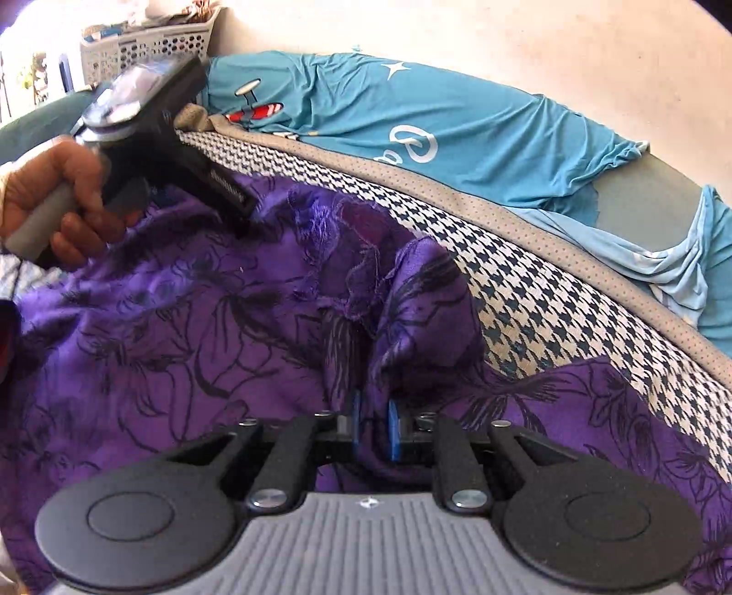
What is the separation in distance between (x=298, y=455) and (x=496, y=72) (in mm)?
528

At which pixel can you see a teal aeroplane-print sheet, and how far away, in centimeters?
(457, 122), 37.0 centimeters

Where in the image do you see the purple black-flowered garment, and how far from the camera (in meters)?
[191, 348], 0.186 meters

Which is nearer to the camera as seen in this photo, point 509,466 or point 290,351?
point 509,466

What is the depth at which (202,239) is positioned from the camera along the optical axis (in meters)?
0.272

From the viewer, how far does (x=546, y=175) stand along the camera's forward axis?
13.05 inches

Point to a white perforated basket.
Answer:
(147, 43)

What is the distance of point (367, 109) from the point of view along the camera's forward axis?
1.413ft

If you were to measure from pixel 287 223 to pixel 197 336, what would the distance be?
13.1 centimetres

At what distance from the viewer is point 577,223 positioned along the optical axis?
0.321m

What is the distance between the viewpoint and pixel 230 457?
0.068m

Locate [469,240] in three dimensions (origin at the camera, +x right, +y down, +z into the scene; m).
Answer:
(0.106, -0.080, 0.340)

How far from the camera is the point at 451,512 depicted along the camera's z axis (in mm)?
53

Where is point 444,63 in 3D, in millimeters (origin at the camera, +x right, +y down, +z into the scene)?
(119, -390, 411)

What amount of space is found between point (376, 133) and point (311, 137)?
113 mm

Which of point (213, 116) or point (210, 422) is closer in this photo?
point (210, 422)

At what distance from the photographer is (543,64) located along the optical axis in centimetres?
32.6

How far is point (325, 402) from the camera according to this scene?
176 mm

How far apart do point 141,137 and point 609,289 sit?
0.430 meters

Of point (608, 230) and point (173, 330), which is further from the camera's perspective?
point (608, 230)
